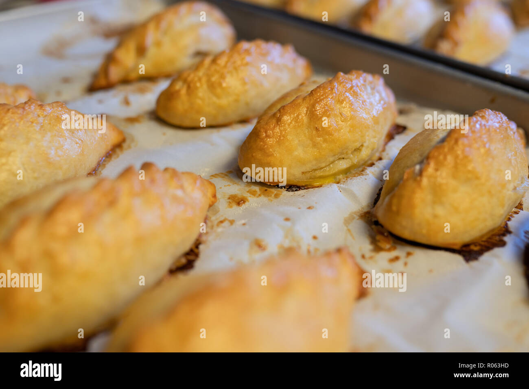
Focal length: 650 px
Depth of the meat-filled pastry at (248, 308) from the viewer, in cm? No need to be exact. Around 27 centimeters.
